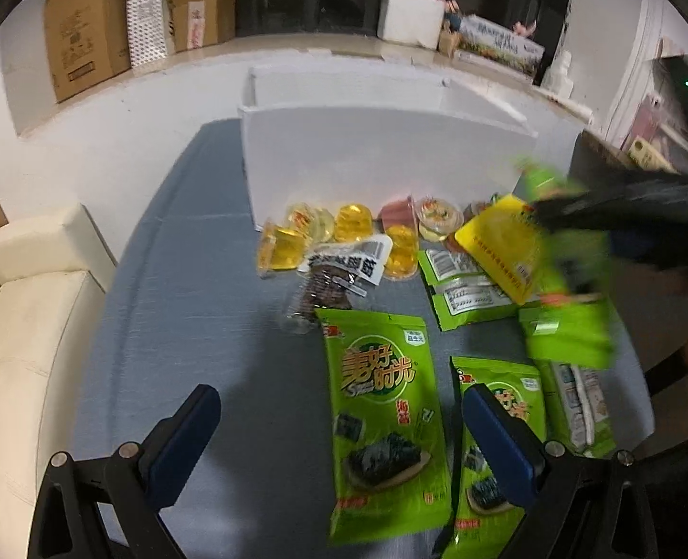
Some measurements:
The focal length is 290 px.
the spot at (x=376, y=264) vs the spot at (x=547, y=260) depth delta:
9.4 centimetres
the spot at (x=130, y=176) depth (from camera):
48.7 centimetres
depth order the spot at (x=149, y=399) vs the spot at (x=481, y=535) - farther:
the spot at (x=149, y=399)
